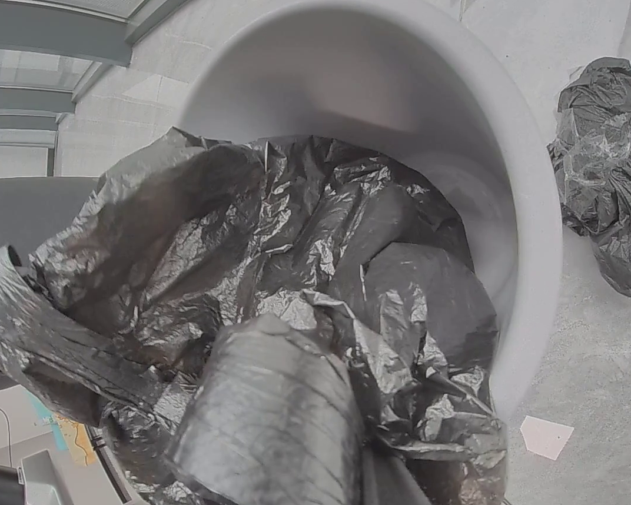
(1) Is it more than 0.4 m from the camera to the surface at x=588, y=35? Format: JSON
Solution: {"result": false}
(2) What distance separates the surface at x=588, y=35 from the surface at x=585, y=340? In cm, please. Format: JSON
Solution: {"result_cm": 29.9}
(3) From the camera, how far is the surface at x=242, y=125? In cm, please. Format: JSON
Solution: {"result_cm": 18.3}
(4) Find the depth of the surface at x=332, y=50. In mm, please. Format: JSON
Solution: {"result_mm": 129}
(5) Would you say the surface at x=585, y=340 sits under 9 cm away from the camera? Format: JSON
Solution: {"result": false}
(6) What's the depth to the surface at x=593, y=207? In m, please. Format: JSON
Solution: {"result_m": 0.175}
